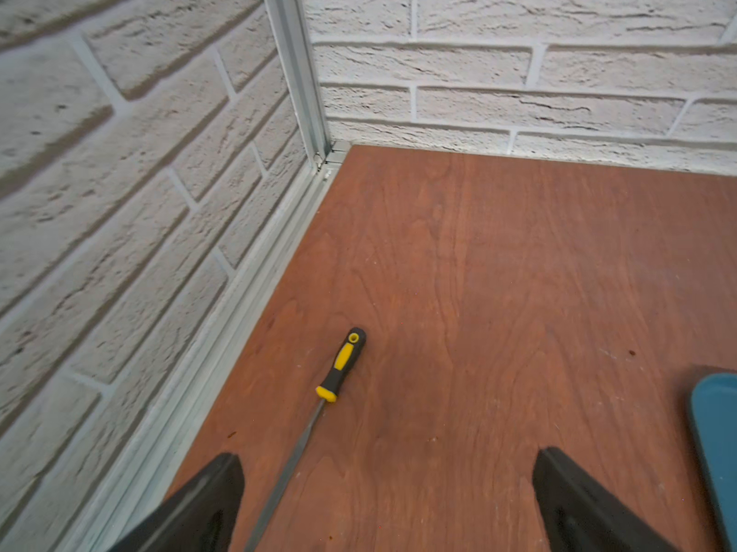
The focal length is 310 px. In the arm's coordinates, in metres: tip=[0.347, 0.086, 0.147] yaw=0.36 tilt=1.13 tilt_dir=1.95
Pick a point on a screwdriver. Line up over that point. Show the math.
Screwdriver: pixel (353, 343)
Spot straight below the gripper: (402, 497)
Error right in the picture ≈ -0.039 m
Error up in the picture ≈ 0.101 m
Picture right, in the arm's axes = (cos(yaw), sin(yaw)) = (cos(0.36), sin(0.36)) = (0.936, 0.352)
Picture up, in the arm's axes = (-sin(yaw), cos(yaw)) = (-0.352, 0.936)
Move = error right · picture right + error up · picture up = -0.039 · (0.936, 0.352) + 0.101 · (-0.352, 0.936) = (-0.072, 0.081) m
Target = tip + move = (0.347, 0.086) + (-0.072, 0.081) = (0.275, 0.167) m
Distance to move = √((-0.072)² + 0.081²) = 0.108 m
Lined up to begin with (within 0.02 m)? 0.108 ≥ 0.02, so no
